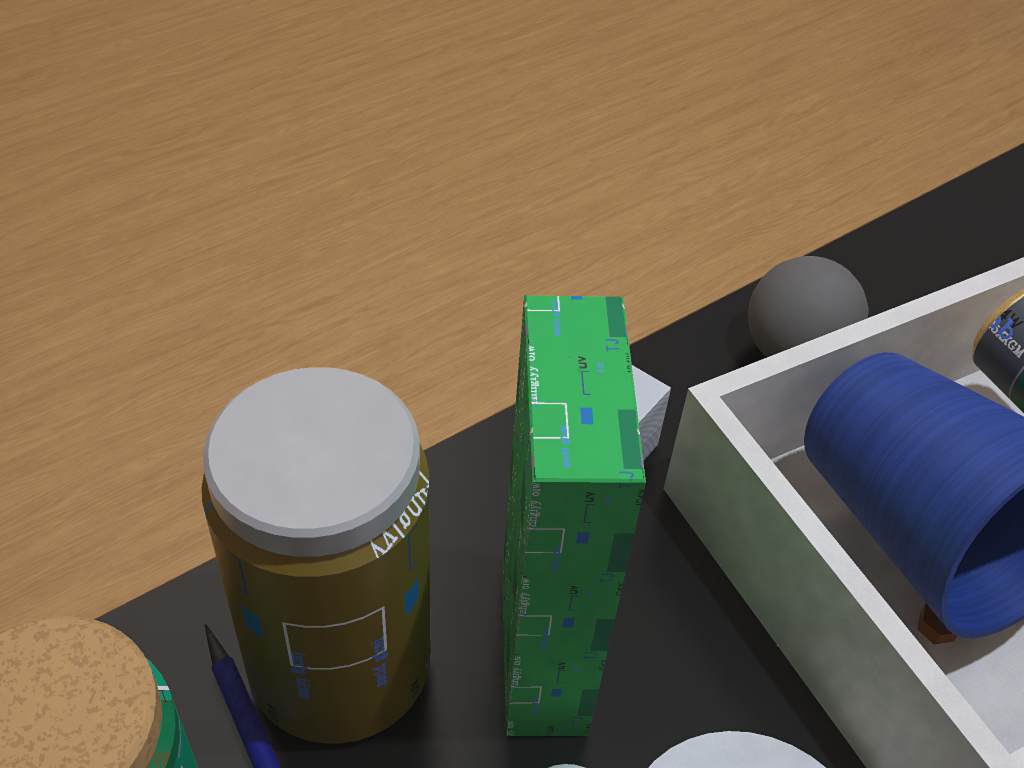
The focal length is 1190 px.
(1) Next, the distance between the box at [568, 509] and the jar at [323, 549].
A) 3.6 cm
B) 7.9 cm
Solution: B
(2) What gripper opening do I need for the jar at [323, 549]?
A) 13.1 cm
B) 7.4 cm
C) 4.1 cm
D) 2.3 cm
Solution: B
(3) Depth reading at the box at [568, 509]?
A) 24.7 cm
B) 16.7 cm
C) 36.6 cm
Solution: C
